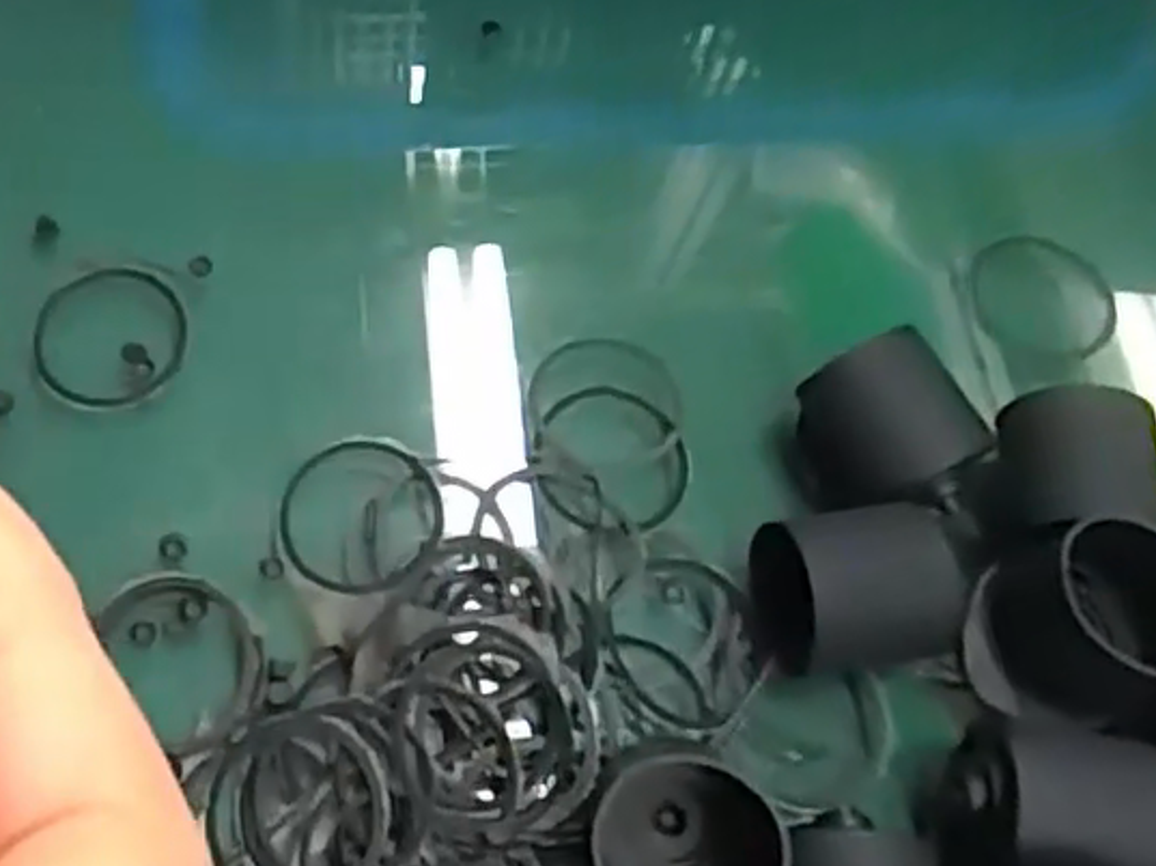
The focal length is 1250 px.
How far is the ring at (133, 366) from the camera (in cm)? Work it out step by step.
Edge pixels: (32, 335), (190, 335)
Real span ≈ 3.5 cm
Span in pixels = 190 - 32 = 158 px
Depth = focal length × real span / span in pixels = 1250 × 3.5 / 158 = 27.7 cm
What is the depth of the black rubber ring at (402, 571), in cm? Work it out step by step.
Edge pixels: (276, 518), (445, 518)
Real span ≈ 3.5 cm
Span in pixels = 445 - 276 = 169 px
Depth = focal length × real span / span in pixels = 1250 × 3.5 / 169 = 25.9 cm
